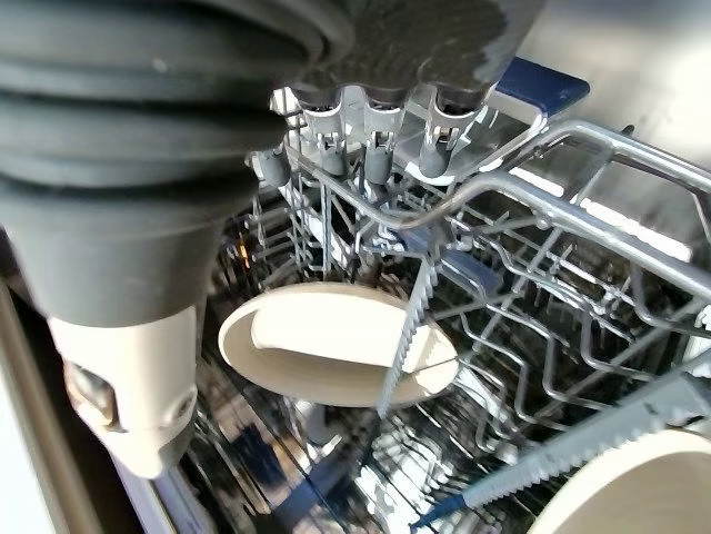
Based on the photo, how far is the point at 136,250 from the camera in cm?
5.5

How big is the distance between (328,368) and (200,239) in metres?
0.328

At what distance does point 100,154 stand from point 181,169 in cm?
1.0

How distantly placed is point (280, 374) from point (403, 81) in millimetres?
328

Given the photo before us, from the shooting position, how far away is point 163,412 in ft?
0.303

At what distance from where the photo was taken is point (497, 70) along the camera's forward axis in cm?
8.4

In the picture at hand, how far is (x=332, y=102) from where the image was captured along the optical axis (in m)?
0.123

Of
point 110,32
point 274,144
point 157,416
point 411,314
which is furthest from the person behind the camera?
point 411,314

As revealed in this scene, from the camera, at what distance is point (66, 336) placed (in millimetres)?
70

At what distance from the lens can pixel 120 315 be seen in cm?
6.5

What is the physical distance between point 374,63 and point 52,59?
56 millimetres

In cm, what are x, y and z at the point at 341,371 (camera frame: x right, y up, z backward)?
(0.2, -9.2, -37.2)

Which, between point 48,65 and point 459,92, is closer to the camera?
point 48,65

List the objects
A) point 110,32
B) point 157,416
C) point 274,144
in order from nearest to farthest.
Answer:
1. point 110,32
2. point 274,144
3. point 157,416

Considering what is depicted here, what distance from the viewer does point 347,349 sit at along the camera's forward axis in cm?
35.1

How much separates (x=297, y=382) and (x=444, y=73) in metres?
0.334

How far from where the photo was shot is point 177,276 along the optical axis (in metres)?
0.063

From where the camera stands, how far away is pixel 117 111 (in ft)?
0.149

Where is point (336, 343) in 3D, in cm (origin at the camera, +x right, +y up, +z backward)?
(-0.4, -5.9, -35.0)

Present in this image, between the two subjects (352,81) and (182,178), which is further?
(352,81)

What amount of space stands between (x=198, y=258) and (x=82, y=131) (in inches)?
0.99

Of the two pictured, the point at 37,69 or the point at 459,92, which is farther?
the point at 459,92

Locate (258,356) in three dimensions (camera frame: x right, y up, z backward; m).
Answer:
(-0.085, -0.075, -0.365)
